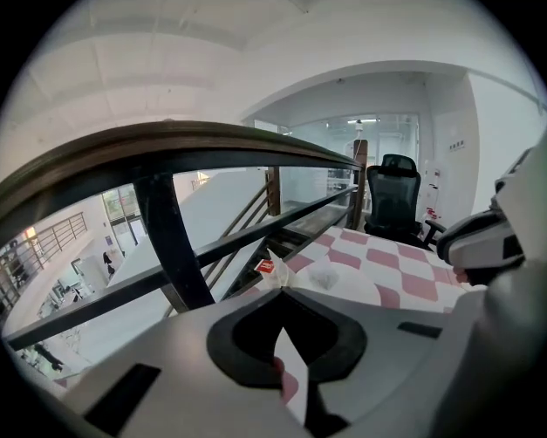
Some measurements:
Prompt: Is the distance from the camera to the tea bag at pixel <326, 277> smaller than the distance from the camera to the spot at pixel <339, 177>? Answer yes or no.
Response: Yes.

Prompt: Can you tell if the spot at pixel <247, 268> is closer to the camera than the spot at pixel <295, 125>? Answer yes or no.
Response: Yes.

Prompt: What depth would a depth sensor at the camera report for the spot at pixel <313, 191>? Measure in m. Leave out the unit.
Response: 3.78

